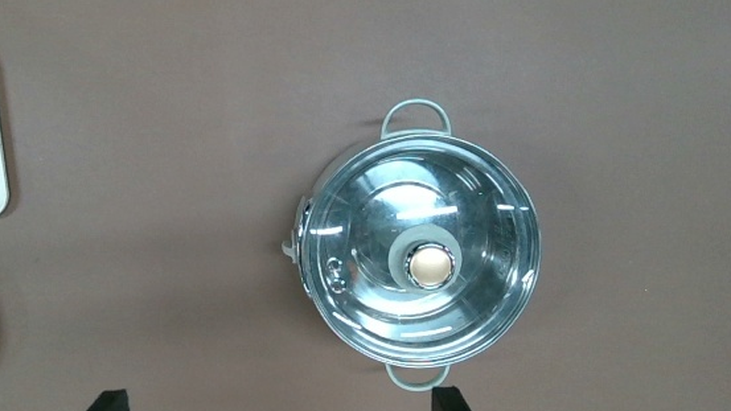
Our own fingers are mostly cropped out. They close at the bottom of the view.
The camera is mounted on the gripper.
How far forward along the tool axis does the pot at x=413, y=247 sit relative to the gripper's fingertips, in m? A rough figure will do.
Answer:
The pot at x=413, y=247: 0.31 m.
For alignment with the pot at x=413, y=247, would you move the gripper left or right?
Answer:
Right.
